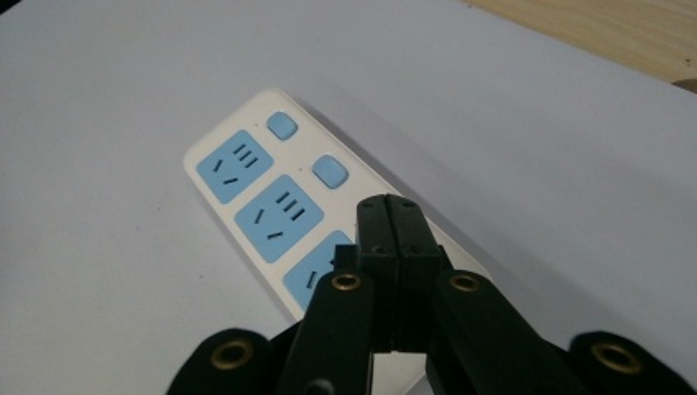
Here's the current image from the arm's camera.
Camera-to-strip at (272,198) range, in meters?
From the lens, the strip at (272,198) is about 0.175 m away.
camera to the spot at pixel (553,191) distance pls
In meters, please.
Looking through the camera, the spot at pixel (553,191) is about 0.179 m away.
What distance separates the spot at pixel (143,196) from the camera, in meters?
The estimated depth of the spot at pixel (143,196) from the camera is 0.231 m.
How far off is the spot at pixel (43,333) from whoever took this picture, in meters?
The camera sees the spot at pixel (43,333) at a depth of 0.203 m.
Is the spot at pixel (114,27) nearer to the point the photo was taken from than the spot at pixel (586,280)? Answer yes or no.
no
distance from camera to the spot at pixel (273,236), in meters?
The spot at pixel (273,236) lies at roughly 0.166 m from the camera.
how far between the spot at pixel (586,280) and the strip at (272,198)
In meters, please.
A straight line from the spot at pixel (586,280) to the strip at (272,198) would be 0.149 m long.
